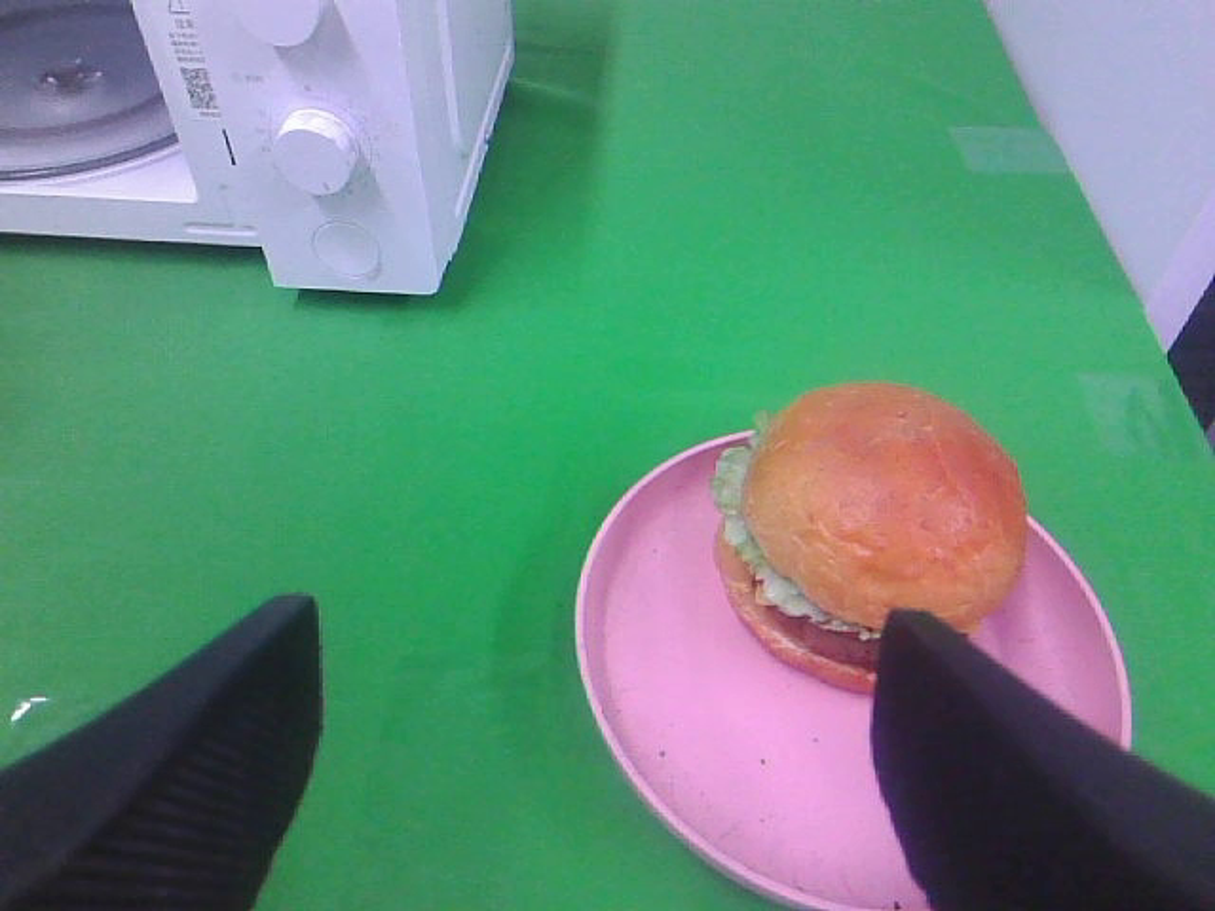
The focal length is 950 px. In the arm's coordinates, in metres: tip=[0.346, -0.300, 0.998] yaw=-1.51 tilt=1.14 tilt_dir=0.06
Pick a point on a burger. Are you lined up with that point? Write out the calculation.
Burger: pixel (872, 534)
Where the gripper would land if it went straight down: below the picture
Gap right in the picture ≈ 0.098 m
Gap up in the picture ≈ 0.142 m
Picture right, in the arm's axes = (cos(yaw), sin(yaw)) = (cos(-1.51), sin(-1.51)) = (0.061, -0.998)
Picture up, in the arm's axes = (-sin(yaw), cos(yaw)) = (0.998, 0.061)
Move = gap right × picture right + gap up × picture up = 0.098 × (0.061, -0.998) + 0.142 × (0.998, 0.061) = (0.148, -0.089) m
Target = tip + move = (0.346, -0.300) + (0.148, -0.089) = (0.494, -0.389) m
Distance to move = √(0.148² + (-0.089)²) = 0.173 m
Lined up (within 0.02 m)? 0.173 ≥ 0.02, so no
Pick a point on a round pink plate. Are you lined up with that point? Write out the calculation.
Round pink plate: pixel (684, 705)
Where the gripper would land if it went straight down: below the picture
Gap right in the picture ≈ 0.036 m
Gap up in the picture ≈ 0.122 m
Picture right, in the arm's axes = (cos(yaw), sin(yaw)) = (cos(-1.51), sin(-1.51)) = (0.061, -0.998)
Picture up, in the arm's axes = (-sin(yaw), cos(yaw)) = (0.998, 0.061)
Move = gap right × picture right + gap up × picture up = 0.036 × (0.061, -0.998) + 0.122 × (0.998, 0.061) = (0.124, -0.028) m
Target = tip + move = (0.346, -0.300) + (0.124, -0.028) = (0.470, -0.328) m
Distance to move = √(0.124² + (-0.028)²) = 0.127 m
Lined up (within 0.02 m)? 0.127 ≥ 0.02, so no
